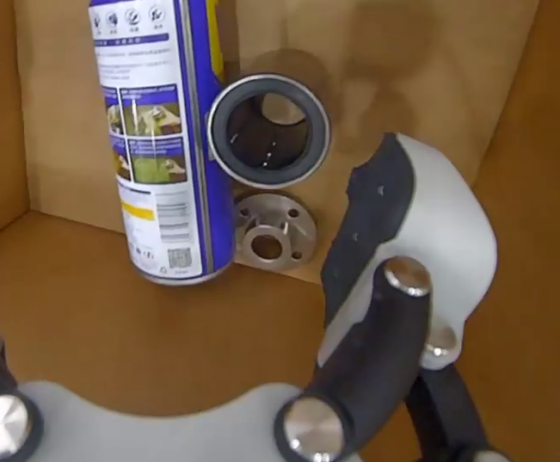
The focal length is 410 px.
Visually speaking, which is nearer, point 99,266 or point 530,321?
point 530,321

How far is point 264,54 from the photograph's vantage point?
0.710 ft

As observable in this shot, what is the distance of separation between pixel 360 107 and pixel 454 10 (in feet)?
0.207

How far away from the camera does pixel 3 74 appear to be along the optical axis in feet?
0.702

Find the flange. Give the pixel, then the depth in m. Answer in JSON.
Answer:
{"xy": [273, 231], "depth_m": 0.250}

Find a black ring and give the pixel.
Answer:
(268,127)

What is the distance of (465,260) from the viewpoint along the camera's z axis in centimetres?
8.4

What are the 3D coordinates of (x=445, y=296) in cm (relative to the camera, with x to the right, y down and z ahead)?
(2.9, 1.1, 8.5)

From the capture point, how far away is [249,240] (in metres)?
0.253

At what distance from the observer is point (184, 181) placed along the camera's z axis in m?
0.197

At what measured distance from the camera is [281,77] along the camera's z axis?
15.9cm

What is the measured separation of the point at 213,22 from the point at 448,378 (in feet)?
0.530

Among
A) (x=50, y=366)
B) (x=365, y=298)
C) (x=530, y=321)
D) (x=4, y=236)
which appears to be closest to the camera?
(x=365, y=298)

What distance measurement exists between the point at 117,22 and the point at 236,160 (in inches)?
3.16

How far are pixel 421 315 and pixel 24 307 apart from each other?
0.231 metres

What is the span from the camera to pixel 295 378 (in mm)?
231

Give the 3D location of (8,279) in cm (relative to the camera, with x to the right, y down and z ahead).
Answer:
(-17.1, 3.5, 23.8)

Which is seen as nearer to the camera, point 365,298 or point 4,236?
point 365,298

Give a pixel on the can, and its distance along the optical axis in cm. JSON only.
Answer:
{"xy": [155, 95], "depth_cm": 17.3}

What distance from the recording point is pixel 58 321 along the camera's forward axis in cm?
22.6
